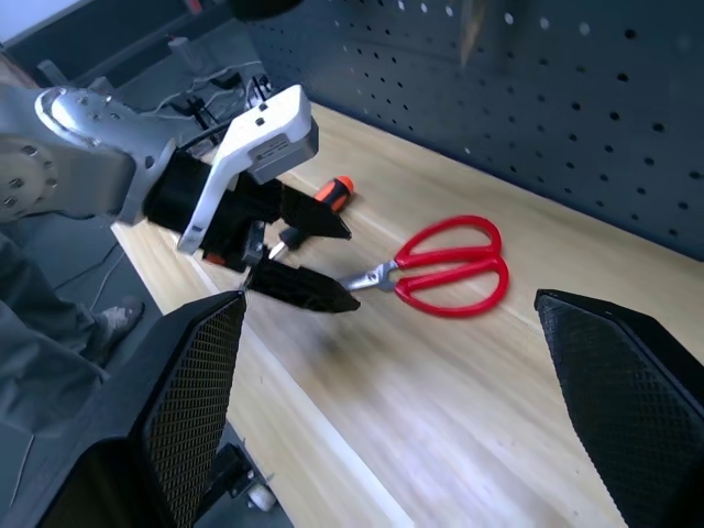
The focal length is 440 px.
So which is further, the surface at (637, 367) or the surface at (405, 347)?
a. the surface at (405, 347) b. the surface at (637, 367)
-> a
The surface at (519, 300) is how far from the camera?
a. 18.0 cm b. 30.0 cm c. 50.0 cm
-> b
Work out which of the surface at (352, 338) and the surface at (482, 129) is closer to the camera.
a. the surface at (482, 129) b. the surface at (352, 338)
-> b
